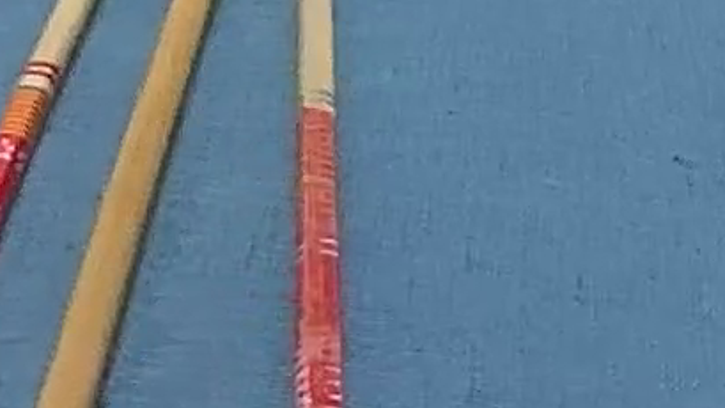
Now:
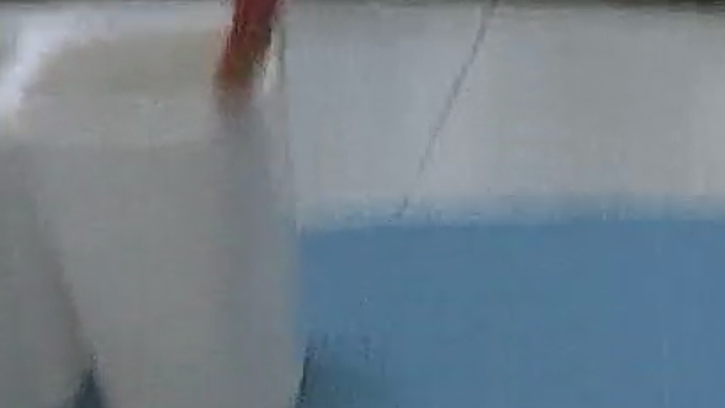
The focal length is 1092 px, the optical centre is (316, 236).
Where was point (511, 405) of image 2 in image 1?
out of view
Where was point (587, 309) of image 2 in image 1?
out of view
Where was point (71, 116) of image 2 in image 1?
out of view
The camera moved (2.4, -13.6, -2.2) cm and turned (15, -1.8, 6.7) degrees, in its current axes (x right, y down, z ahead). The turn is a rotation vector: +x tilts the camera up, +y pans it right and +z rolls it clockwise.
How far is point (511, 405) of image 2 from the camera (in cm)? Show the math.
In image 1: out of view, so can't triangulate
Depth by eye ≈ 34.2 cm
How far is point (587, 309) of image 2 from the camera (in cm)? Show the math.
In image 1: out of view, so can't triangulate
Depth by eye ≈ 37.8 cm
